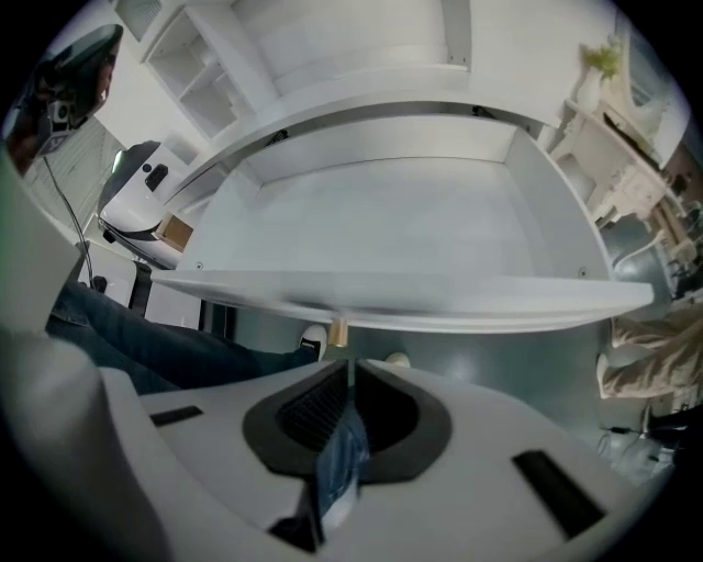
the depth at the spot at <230, 316>? Tell me briefly. Answer: 49 inches or so.
Work out how far the spot at <341, 152> is from the camera's viewpoint. Tell me briefly. Answer: Somewhere near 11 inches.
Need depth of the spot at <226, 314> from the camera. Tell me briefly. Answer: Around 47 inches.
